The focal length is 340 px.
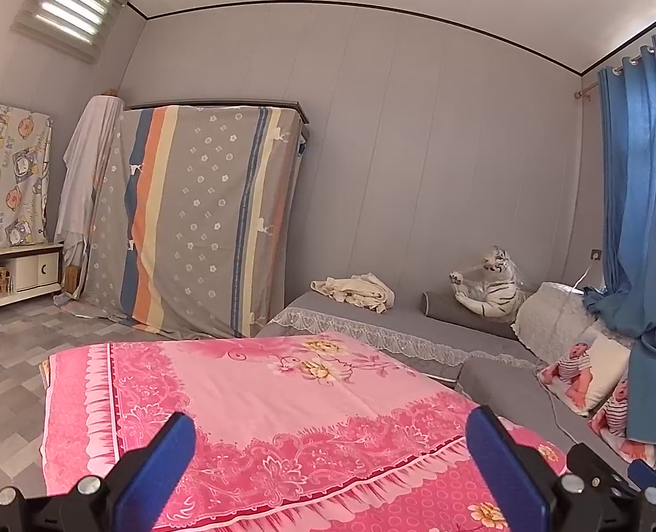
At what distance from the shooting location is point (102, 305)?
227.3 cm

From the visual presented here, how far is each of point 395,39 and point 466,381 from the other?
269.9 centimetres

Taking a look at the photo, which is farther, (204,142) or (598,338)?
(204,142)

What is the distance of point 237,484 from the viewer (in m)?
0.308

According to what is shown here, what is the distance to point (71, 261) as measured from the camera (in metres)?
2.305

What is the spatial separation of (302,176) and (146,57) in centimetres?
226.7

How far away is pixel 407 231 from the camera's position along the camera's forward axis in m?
2.495

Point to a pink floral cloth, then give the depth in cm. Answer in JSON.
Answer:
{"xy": [308, 440], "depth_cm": 43.4}

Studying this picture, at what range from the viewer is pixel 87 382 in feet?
1.408

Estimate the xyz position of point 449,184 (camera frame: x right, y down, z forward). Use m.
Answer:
(0.915, -0.651, 2.438)

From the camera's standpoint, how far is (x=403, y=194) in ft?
8.160

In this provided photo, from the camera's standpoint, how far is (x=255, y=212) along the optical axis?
2.098 metres

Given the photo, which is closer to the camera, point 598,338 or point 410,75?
point 598,338

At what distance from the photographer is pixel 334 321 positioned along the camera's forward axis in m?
1.651

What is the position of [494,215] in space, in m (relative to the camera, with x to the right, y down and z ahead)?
(1.283, -0.428, 2.405)

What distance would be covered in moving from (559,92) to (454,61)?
1.012 metres

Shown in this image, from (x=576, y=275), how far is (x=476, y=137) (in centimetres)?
133.7

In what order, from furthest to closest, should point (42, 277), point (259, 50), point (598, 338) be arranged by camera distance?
1. point (259, 50)
2. point (42, 277)
3. point (598, 338)
